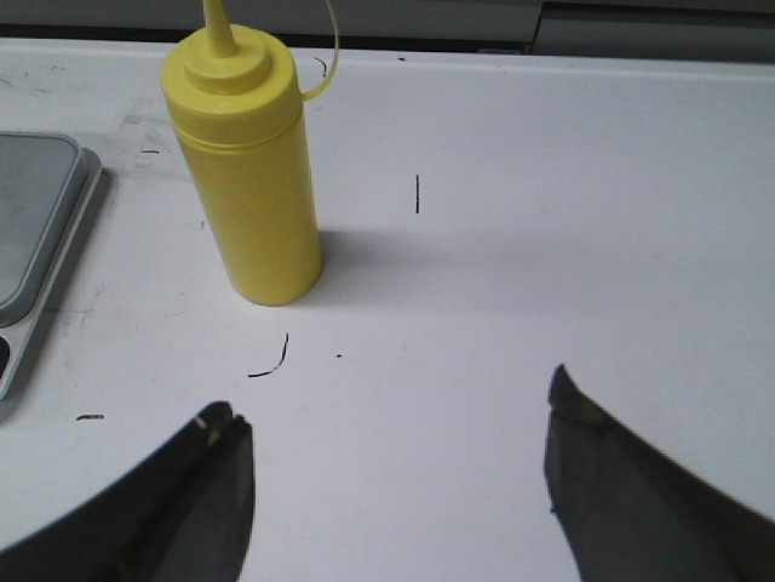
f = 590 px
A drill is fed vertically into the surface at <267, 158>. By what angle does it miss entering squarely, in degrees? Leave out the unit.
90

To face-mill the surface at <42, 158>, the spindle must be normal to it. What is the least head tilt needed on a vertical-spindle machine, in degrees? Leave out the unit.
2

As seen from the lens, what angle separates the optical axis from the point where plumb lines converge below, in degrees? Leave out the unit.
31

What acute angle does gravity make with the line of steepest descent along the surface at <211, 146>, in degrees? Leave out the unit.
4

